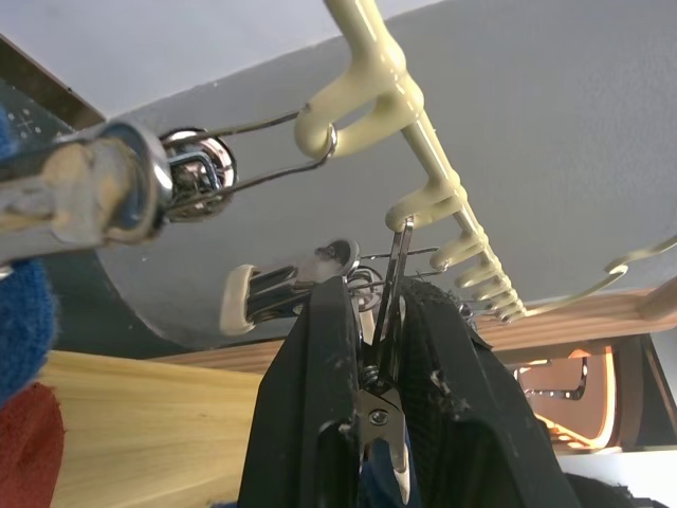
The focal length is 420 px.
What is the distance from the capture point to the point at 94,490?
0.854 ft

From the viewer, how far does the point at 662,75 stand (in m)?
0.650

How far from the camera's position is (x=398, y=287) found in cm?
8.8

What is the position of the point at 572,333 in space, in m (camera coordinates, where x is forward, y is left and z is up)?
(0.433, -0.250, -0.087)

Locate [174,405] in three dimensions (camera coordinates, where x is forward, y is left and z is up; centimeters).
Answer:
(33.2, 13.1, -12.5)

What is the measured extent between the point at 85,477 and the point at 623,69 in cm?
87.0

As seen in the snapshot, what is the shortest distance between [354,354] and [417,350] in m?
0.012

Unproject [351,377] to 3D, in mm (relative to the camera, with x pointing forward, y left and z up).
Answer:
(64, -2, -19)

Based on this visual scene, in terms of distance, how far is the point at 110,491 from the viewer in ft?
0.886

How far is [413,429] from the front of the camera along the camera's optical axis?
0.234 ft

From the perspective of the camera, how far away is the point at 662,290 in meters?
0.401

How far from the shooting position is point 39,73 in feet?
2.987

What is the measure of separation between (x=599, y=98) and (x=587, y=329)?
1.477 ft

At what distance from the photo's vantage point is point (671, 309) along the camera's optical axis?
1.299 feet

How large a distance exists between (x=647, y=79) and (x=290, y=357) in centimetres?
82.9

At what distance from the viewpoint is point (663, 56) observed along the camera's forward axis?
0.651m

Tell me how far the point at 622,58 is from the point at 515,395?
82.2 cm
